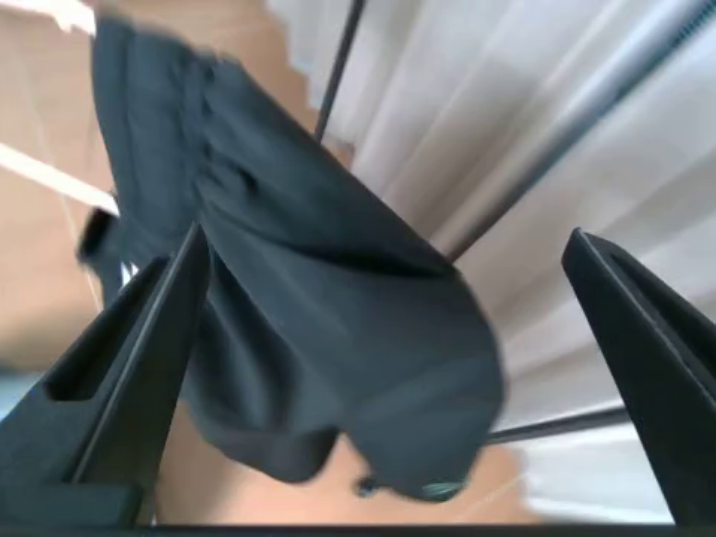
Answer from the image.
> Estimate the distance from the camera to the spot at 306,512. (in feet) Return JSON.
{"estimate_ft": 3.7}
> how far apart the spot at 306,512 and the spot at 575,38
(in feet) Return JSON.
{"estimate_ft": 3.6}
> Can you tell how far the spot at 575,38 is from the camera, in feet? Return JSON.
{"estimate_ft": 2.3}
